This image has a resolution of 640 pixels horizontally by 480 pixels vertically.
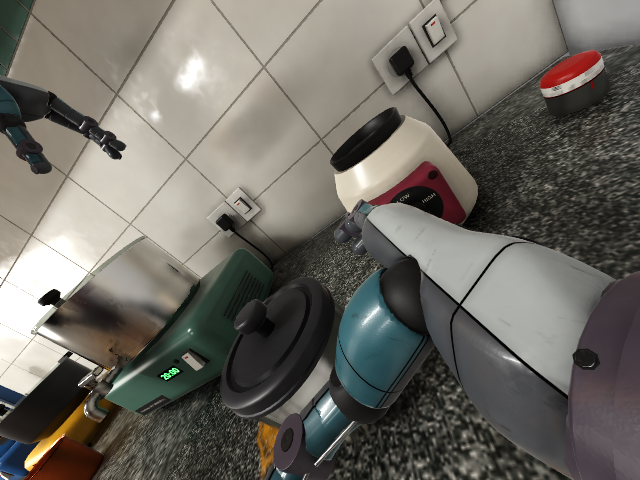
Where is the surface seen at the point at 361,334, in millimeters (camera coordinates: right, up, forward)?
(17, -38, 98)

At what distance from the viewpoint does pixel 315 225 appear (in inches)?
28.14

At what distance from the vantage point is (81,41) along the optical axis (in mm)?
525

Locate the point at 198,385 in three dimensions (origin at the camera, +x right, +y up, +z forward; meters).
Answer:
(-0.244, -0.293, 0.497)

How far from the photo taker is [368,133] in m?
0.40

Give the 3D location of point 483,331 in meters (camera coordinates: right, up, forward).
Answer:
(0.042, -0.023, 0.063)

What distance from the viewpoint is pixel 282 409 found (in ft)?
0.61

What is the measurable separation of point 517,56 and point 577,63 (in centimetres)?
22.5

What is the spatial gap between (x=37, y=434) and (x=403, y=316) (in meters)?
1.21

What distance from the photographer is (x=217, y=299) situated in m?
0.48

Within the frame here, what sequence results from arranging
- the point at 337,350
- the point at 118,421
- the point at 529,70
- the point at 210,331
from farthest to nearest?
the point at 118,421 → the point at 529,70 → the point at 210,331 → the point at 337,350

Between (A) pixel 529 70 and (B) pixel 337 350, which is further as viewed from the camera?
(A) pixel 529 70

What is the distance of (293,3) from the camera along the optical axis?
475 mm

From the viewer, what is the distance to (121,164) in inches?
25.84

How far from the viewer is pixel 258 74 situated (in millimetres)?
537

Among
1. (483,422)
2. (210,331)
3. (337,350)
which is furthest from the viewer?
(210,331)

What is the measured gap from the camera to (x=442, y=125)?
22.26 inches

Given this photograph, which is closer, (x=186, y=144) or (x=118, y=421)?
(x=186, y=144)

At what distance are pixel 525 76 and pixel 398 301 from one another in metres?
0.68

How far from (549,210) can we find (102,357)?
0.73 metres

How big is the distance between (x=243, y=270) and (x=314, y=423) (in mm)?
492

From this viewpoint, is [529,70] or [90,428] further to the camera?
[90,428]
